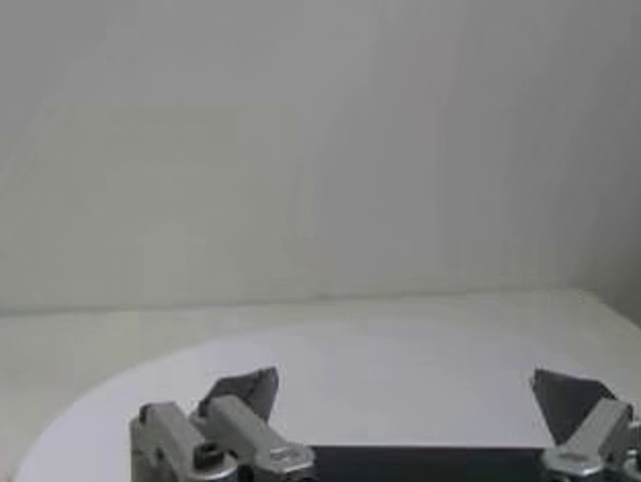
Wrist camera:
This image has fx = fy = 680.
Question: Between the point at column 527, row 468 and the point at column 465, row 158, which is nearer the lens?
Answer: the point at column 527, row 468

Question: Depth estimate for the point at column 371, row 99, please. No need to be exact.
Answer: about 649 millimeters

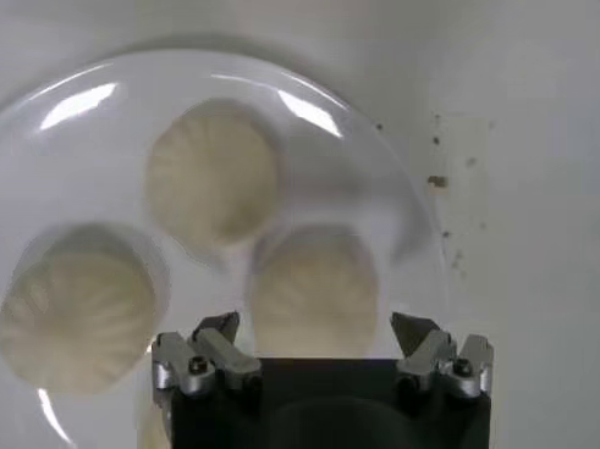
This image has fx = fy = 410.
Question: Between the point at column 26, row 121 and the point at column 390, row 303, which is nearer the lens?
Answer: the point at column 26, row 121

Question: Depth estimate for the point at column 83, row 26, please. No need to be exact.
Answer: about 258 millimeters

